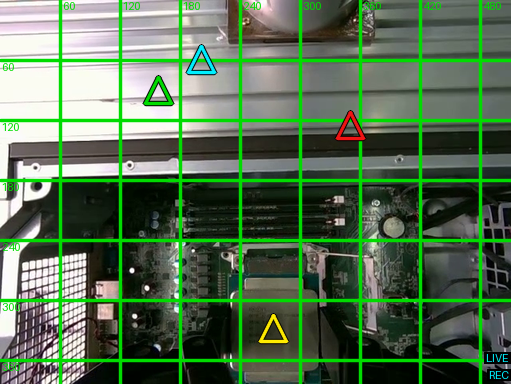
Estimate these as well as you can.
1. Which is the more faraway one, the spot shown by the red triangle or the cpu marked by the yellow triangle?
The spot shown by the red triangle
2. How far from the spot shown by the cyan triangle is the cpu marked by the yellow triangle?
11.6 inches
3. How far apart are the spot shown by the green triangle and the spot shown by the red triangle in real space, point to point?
8.2 inches
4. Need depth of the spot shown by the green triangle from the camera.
13.4 inches
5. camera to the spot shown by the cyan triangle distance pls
13.6 inches
